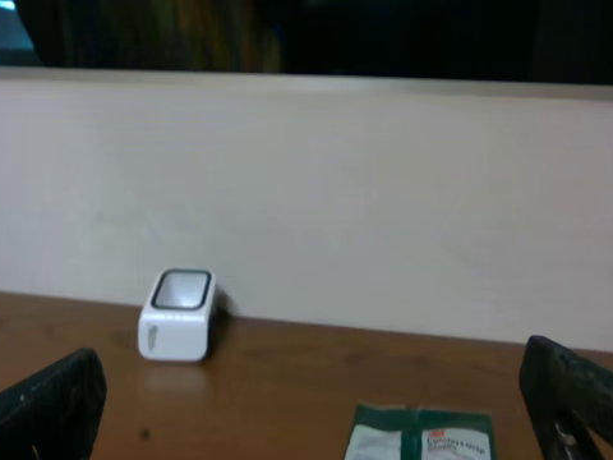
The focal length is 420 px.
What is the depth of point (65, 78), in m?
0.61
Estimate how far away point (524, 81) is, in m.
0.58
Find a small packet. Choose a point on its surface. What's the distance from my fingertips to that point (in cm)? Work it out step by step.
Where the fingertips would meet: at (303, 380), depth ≈ 9.5 cm
Small packet: at (397, 433), depth ≈ 40.9 cm
Ahead = object depth - fingertip depth = 40.9 - 9.5 = 31.4 cm
Right of the fingertips ≈ 9.3 cm
Down from the fingertips ≈ 16.9 cm
Total distance = sqrt(ahead^2 + right^2 + down^2) = sqrt(31.4^2 + 9.3^2 + 16.9^2) = 36.9 cm
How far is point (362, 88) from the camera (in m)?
0.57
